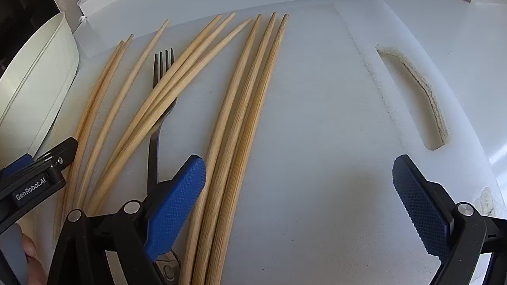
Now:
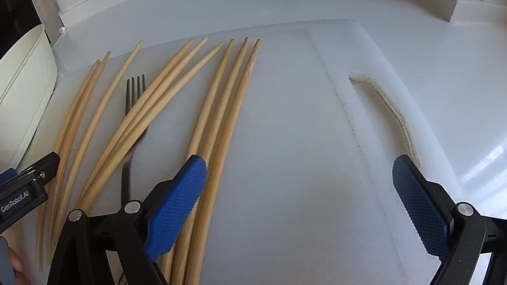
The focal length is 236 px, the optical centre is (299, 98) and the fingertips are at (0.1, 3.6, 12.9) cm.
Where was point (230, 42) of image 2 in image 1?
[258, 17]
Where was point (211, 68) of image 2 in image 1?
[240, 41]
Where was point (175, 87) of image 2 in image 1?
[204, 60]
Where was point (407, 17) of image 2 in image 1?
out of view
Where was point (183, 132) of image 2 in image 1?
[213, 101]
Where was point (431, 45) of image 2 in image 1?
[454, 23]
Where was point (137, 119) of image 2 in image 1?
[166, 91]
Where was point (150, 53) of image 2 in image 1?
[177, 31]
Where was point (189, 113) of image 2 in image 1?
[220, 83]
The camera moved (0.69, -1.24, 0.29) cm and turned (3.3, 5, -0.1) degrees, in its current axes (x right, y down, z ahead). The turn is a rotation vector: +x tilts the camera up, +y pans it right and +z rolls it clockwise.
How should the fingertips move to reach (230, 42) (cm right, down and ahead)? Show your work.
In image 1: (258, 17)
Lens distortion: too large to triangulate
Depth by eye ≈ 20.5 cm
Right of the camera ≈ -6.3 cm
Down from the camera ≈ -5.1 cm
Offset = (right, down, depth) - fingertips = (-6.3, -5.1, 20.5) - (0.1, 3.6, 12.9) = (-6.4, -8.7, 7.6) cm
Is that point where the fingertips would close? no
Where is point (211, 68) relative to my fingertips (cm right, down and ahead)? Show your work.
In image 1: (240, 41)
Lens distortion: small
Corrected for the turn = (240, 41) rotated by (-3.3, -5, 0.1) degrees = (219, 54)
Shift in y = 54 - 68 = -14 px
Pixels from centre = 54 - 98 = -44 px
Depth = (focal length * move down - pixels from centre * move ahead) / shift = (236 * (-1.24) - (-44) * 0.29) / (-14) = (-292.64 - (-12.76)) / (-14) = -279.88 / (-14) = 20.0 cm
Right of the camera ≈ -7.9 cm
Down from the camera ≈ -2.7 cm
Offset = (right, down, depth) - fingertips = (-7.9, -2.7, 20.0) - (0.1, 3.6, 12.9) = (-8.0, -6.3, 7.1) cm
Is that point where the fingertips would close? no
